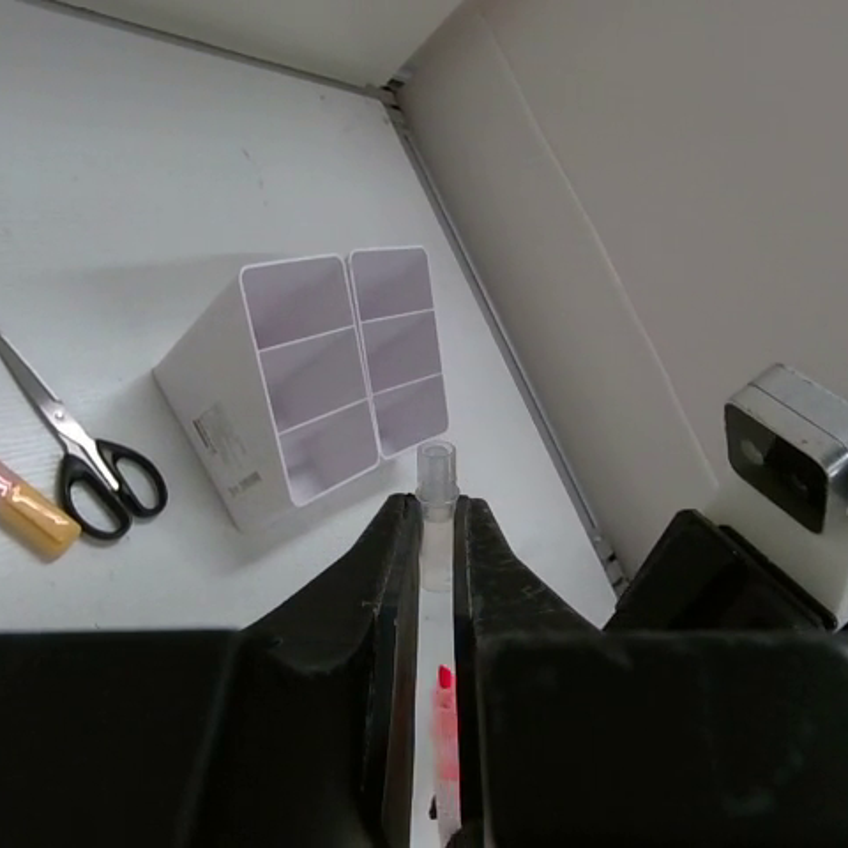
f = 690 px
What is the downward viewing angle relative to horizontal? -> 40°
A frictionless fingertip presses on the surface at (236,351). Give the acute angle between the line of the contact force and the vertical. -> 89°
